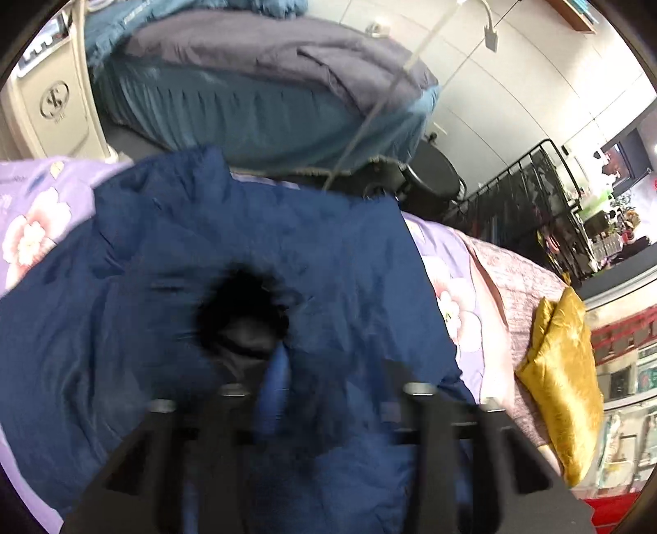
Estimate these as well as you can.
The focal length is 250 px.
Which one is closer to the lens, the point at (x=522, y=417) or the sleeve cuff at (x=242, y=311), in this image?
the sleeve cuff at (x=242, y=311)
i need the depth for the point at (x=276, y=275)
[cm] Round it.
around 24 centimetres
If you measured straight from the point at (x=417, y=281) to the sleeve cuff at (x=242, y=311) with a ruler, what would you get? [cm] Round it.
around 18 centimetres
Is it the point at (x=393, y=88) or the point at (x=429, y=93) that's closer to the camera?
the point at (x=393, y=88)
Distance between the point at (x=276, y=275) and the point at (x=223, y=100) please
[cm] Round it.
around 71 centimetres
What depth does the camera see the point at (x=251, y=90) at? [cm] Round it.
around 54 centimetres
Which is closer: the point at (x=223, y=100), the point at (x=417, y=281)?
the point at (x=417, y=281)
